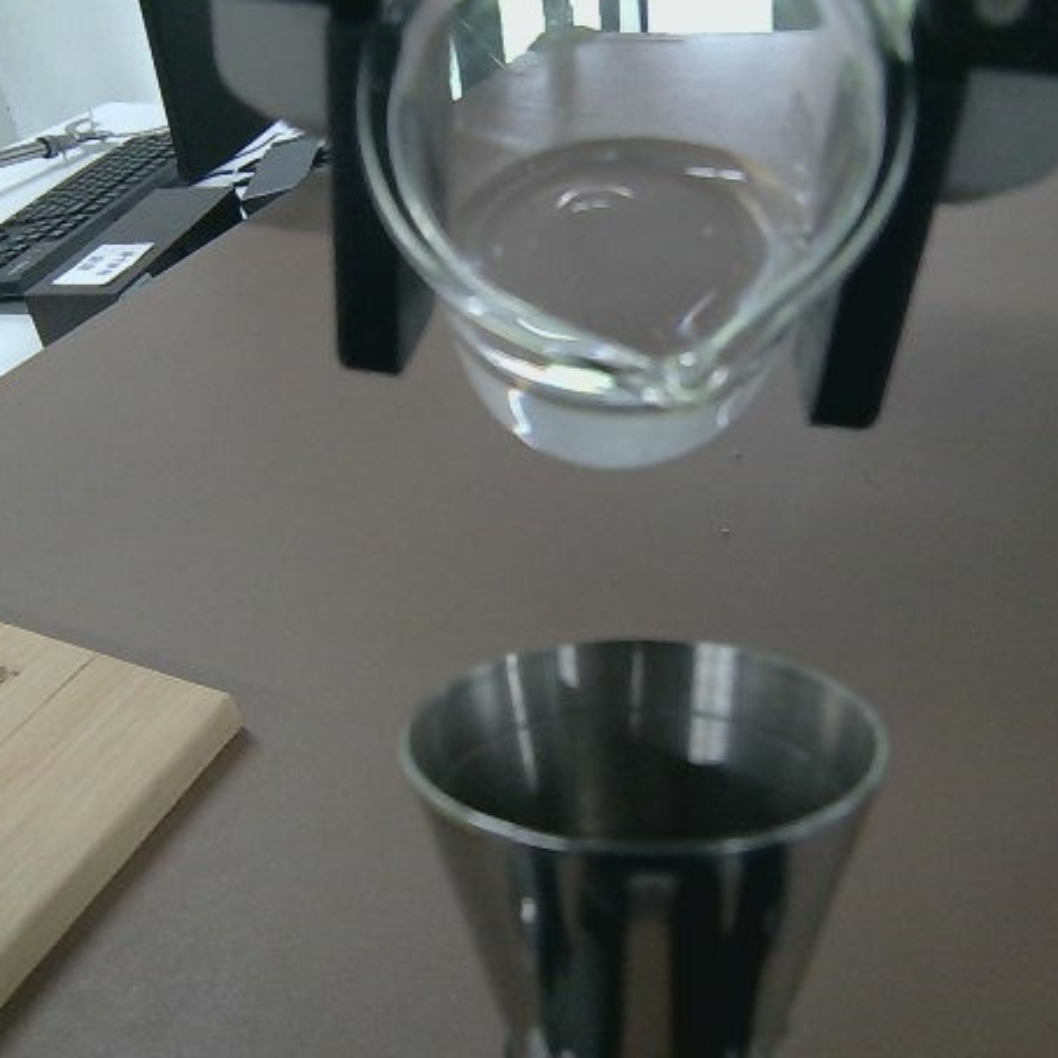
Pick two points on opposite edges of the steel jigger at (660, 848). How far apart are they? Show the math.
Actual size ≈ 3.9 cm
Endpoints: (439, 848), (854, 848)
Apparent size = 854 − 439 = 415 px
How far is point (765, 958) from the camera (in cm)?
9.7
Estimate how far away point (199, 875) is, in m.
0.345
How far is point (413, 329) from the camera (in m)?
0.156
